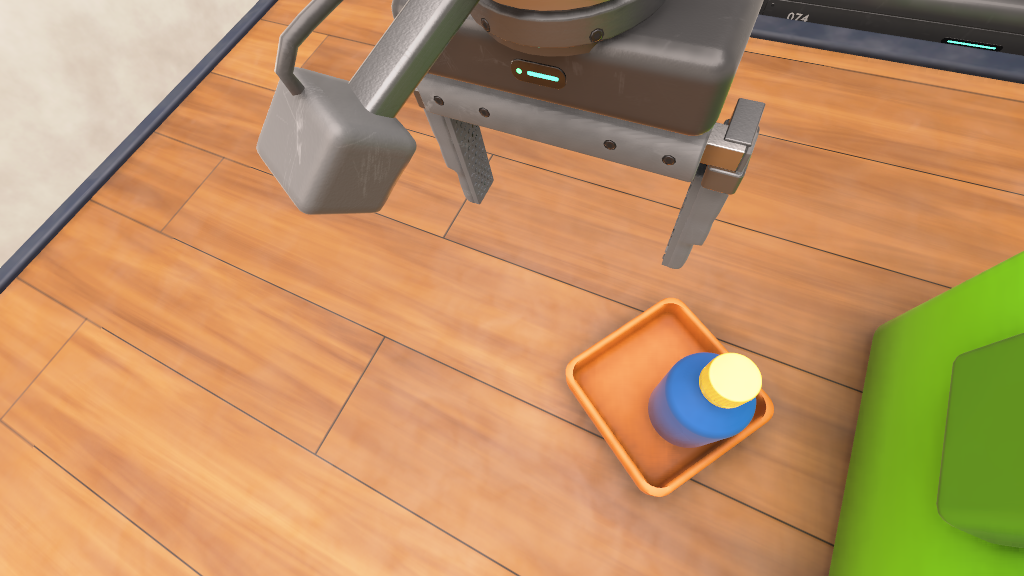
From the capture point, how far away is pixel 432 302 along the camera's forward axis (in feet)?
1.433

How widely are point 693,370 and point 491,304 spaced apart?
0.206m

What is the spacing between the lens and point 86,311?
1.607 ft

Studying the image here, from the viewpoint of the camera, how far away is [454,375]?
0.403 m

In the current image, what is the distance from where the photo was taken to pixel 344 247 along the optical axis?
479 mm

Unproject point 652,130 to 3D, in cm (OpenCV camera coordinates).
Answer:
(4.5, -5.1, 14.0)

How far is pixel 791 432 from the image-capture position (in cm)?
34.7

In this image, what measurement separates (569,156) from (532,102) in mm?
352

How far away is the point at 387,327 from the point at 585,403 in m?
0.208

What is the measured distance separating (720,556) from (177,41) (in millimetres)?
1635

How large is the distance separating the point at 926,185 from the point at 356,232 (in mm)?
576

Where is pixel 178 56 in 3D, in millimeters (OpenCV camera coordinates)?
(-926, -643, 1208)

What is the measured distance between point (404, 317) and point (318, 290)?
10.4 centimetres

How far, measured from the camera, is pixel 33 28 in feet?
3.104

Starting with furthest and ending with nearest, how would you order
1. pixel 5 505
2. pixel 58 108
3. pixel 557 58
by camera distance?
pixel 58 108
pixel 5 505
pixel 557 58

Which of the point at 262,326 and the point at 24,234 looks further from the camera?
the point at 24,234

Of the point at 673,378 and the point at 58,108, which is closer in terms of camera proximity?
the point at 673,378

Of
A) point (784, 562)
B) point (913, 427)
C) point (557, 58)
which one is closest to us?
point (557, 58)

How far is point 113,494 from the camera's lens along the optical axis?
0.400 meters

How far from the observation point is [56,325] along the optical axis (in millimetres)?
487

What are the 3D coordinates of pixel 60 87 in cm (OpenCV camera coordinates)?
(-105.5, -46.8, 101.7)

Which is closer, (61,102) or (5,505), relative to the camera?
(5,505)

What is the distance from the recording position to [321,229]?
1.618 feet
